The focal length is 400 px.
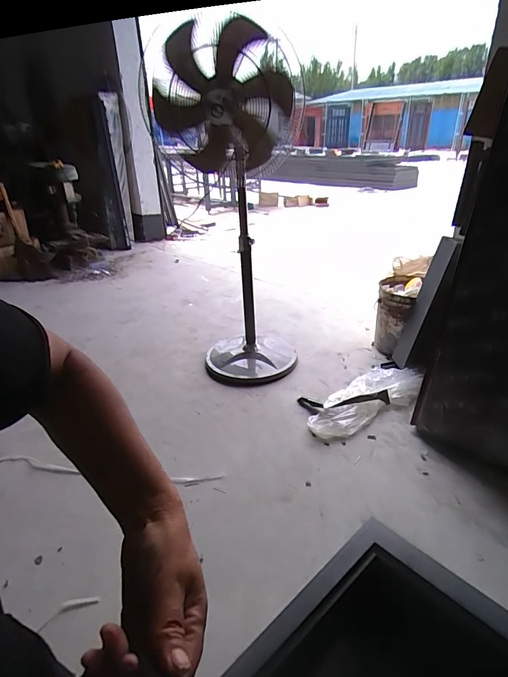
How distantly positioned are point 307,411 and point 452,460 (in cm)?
54.3

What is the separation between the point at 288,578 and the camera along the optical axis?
3.561ft

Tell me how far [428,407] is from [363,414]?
234 millimetres

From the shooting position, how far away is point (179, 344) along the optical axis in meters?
2.206

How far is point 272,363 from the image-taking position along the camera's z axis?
1889 mm

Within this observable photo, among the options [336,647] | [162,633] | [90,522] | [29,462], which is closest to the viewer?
[162,633]

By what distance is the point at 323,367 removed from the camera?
1910 millimetres

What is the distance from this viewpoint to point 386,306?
1.902 metres

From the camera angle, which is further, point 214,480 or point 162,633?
point 214,480

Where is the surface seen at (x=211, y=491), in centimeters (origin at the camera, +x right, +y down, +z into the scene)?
(-13.4, 48.4, 127.4)

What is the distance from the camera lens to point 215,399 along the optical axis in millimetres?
1723

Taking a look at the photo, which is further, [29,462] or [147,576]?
[29,462]

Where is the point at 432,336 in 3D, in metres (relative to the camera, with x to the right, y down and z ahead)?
(0.741, -0.007, 1.675)

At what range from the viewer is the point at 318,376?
71.91 inches

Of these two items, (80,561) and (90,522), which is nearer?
(80,561)

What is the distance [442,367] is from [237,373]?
0.928 meters

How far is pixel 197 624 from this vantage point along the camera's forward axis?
0.976 ft

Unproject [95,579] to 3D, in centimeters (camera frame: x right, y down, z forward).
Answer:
(-41.2, 62.9, 104.6)

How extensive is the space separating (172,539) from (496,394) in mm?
1284

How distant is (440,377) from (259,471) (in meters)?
0.699

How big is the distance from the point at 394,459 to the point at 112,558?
93.7 centimetres

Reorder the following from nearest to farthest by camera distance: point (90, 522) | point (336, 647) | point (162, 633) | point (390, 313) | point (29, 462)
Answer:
point (162, 633) → point (336, 647) → point (90, 522) → point (29, 462) → point (390, 313)

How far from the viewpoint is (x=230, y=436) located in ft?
4.782
